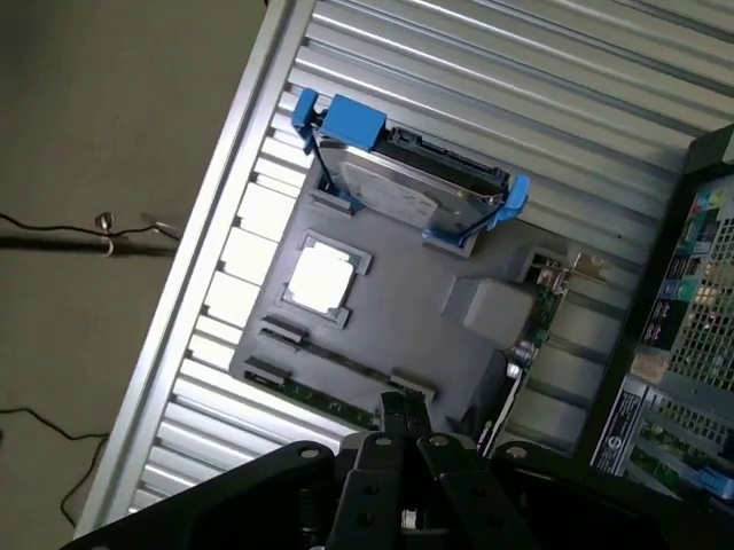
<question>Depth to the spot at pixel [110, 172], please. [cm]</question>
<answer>126.4 cm or so.</answer>
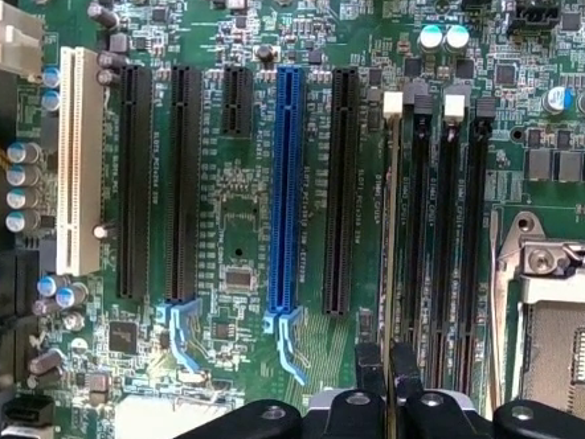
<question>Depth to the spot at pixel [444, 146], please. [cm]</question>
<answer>18.2 cm or so.</answer>
